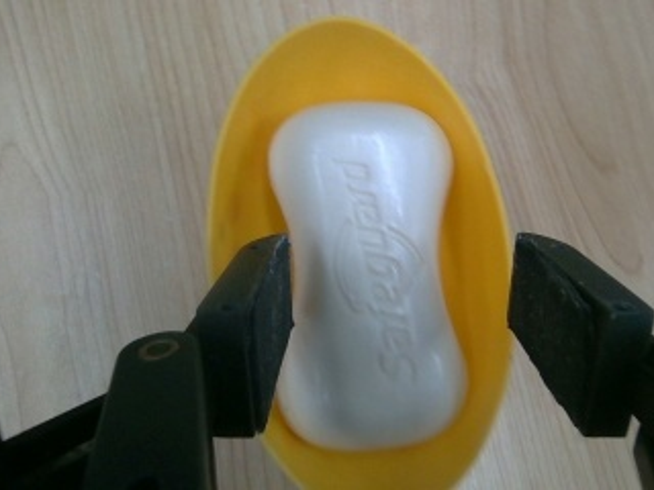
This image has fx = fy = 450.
Find the distance between the spot at pixel (305, 135) and the camera.
Options: 13.2 cm | 6.2 cm
13.2 cm
I'm checking: the spot at pixel (180, 109) further than 10 cm from the camera?
Options: No | Yes
Yes
Estimate the distance between the camera and the spot at pixel (56, 74).
Options: 38.2 cm | 17.7 cm | 8.2 cm
17.7 cm
The spot at pixel (550, 45) — depth?
Options: 17.7 cm | 34.2 cm
17.7 cm
Estimate the distance between the camera and the spot at pixel (154, 86).
Options: 17.6 cm | 10.2 cm | 3.4 cm | 5.9 cm
17.6 cm
